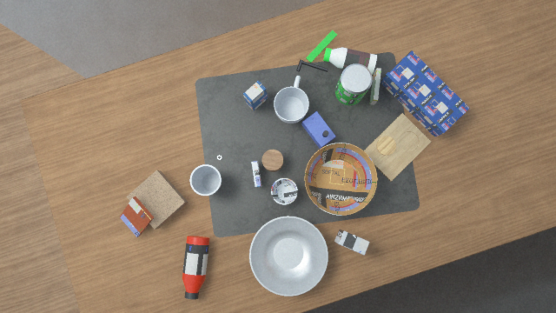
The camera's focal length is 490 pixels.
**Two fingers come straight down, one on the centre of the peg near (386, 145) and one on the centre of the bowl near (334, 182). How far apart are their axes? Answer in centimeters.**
About 13.8 cm

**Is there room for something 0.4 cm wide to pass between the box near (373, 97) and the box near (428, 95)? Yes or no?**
Yes

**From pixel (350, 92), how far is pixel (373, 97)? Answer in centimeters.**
About 9.4 cm

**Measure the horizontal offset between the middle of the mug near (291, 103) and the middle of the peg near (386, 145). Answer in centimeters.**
About 23.4 cm

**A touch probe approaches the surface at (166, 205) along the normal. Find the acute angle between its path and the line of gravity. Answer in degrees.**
About 0 deg

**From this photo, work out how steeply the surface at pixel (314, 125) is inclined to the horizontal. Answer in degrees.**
About 0 deg

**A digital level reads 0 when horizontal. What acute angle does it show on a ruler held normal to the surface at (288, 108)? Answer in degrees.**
About 90 deg

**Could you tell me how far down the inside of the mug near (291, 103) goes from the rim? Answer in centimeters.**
About 6.5 cm

